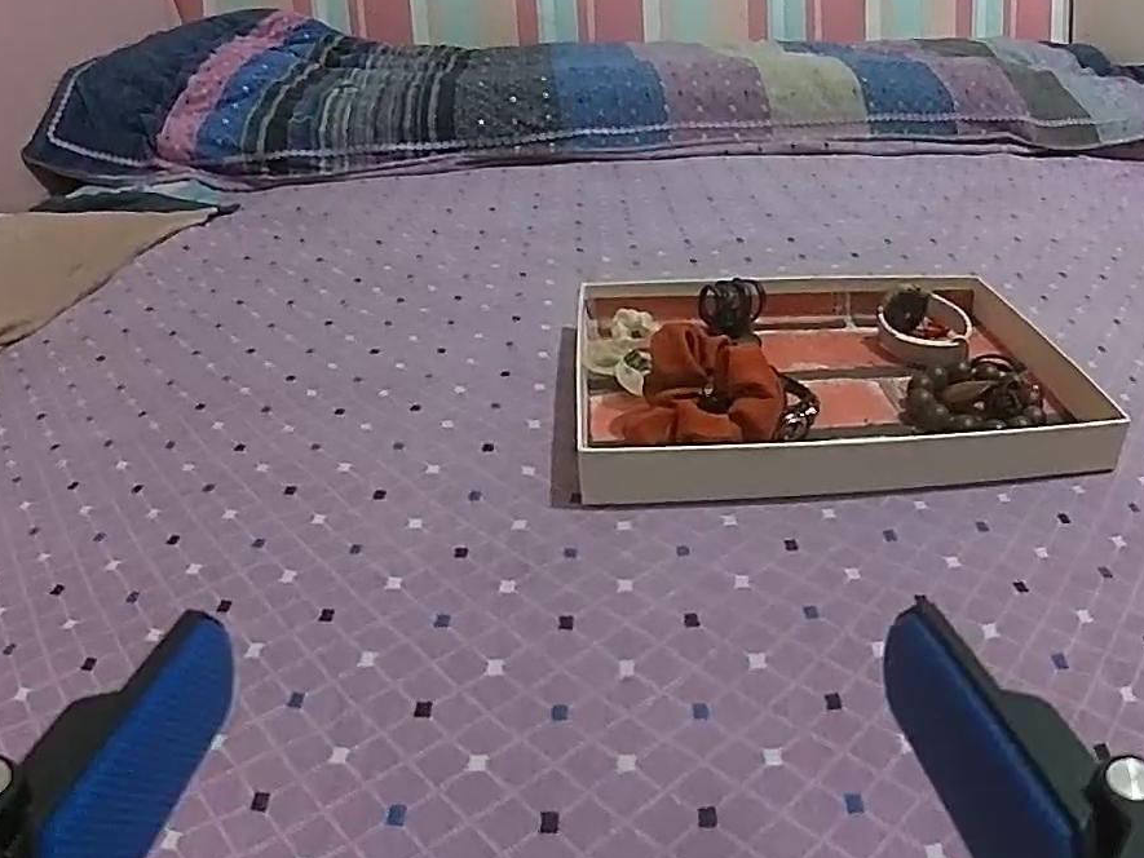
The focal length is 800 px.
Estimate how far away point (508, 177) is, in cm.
111.9
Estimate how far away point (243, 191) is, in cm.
119.5
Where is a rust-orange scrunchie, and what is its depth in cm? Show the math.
Location: (692, 361)
Opposite edges: (645, 383), (778, 383)
Size in the image = 778 − 645 = 133 px
True size ≈ 7.8 cm
Distance = focal length × true size ÷ size in the image = 800 × 7.8 ÷ 133 = 46.9 cm
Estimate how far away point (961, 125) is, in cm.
116.2
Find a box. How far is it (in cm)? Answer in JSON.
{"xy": [807, 314], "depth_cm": 61.6}
